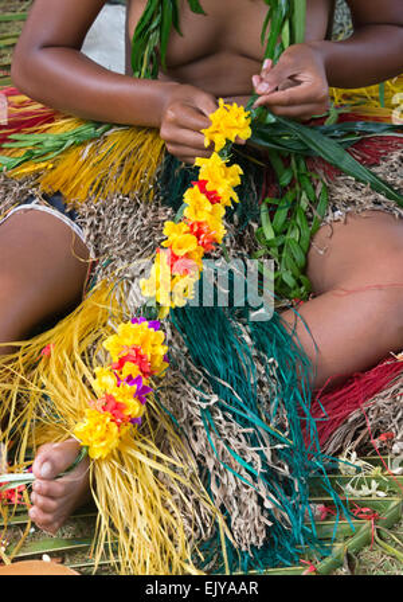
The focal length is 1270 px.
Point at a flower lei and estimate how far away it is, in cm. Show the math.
Pixel: (164, 290)
Edge pixels: (92, 457), (242, 108)
Apparent size = sqrt((242 - 92)**2 + (457 - 108)**2) = 380 px
Actual size ~ 38.0 cm
Distance from the camera = focal length * actual size / apparent size = 1270 * 38.0 / 380 = 127.0 cm
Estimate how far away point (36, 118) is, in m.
1.59
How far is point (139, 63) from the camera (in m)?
1.49
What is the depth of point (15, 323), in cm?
138.6
